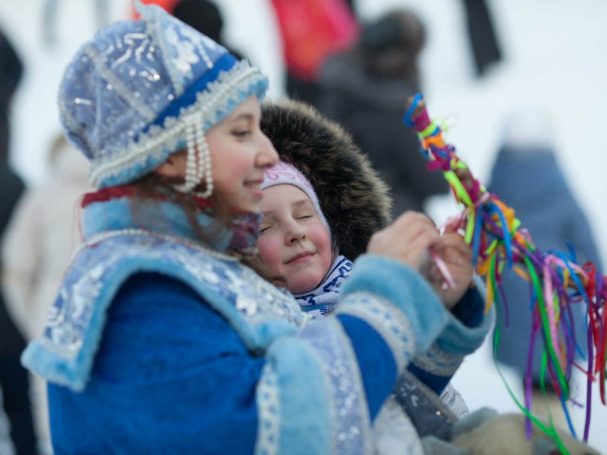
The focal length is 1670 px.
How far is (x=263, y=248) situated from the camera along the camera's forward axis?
376 cm

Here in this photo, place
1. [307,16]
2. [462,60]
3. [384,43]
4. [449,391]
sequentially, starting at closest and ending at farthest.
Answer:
[449,391] < [384,43] < [307,16] < [462,60]

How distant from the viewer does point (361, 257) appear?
2.81 metres

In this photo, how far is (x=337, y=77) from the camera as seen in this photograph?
8.56 m

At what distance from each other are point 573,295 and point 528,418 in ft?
0.96

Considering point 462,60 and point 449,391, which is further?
point 462,60

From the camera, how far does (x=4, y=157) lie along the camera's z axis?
1162cm

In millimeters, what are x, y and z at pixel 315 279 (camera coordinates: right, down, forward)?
(28, 119, 3834)

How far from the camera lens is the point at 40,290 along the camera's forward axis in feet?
25.4

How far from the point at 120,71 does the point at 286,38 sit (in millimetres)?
10714

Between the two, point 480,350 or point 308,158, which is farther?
point 480,350

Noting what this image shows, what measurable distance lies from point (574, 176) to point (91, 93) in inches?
423

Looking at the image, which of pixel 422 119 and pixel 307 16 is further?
pixel 307 16

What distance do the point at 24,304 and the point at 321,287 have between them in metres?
4.23

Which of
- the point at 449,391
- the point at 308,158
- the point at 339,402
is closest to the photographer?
the point at 339,402

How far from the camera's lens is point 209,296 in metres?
2.68

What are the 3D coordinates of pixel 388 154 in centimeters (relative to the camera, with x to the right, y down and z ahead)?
(41, -35, 805)

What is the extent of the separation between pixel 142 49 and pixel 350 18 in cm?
1161

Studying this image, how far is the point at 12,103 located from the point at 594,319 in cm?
1209

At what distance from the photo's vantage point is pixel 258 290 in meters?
2.93

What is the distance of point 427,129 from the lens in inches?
113

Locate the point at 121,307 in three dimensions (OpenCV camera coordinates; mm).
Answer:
(-286, 126, 2642)

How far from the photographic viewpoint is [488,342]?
989cm
